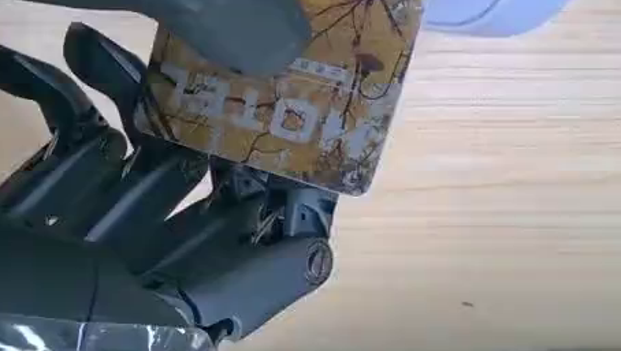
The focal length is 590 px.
Between the surface at column 341, row 247 and the surface at column 602, row 314, the distance is 14.8cm.
As for the surface at column 591, row 79 and the surface at column 551, row 324, the farther away is the surface at column 551, row 324.
The surface at column 494, row 297 sits 31.0cm from the camera.
The distance from the camera to the surface at column 405, row 321 is 33.8cm.
